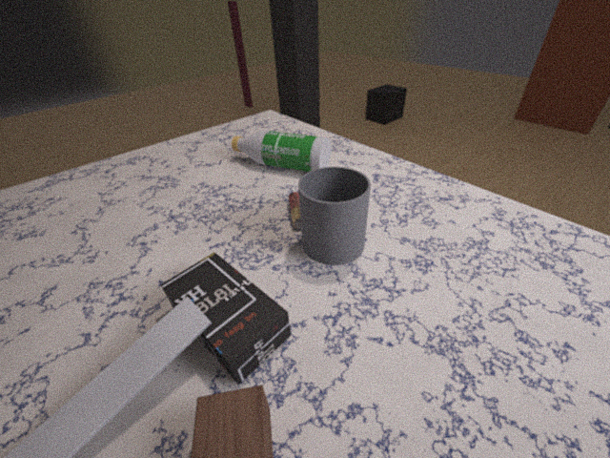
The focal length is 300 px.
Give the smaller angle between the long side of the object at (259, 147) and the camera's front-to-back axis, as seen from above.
65 degrees
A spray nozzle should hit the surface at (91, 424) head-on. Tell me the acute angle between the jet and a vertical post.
12 degrees
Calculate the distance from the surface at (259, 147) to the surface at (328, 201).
8.4in
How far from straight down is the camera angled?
51 degrees
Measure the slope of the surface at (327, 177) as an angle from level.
90 degrees
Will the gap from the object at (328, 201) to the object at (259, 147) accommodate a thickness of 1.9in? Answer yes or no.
Yes
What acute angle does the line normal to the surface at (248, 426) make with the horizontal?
90 degrees
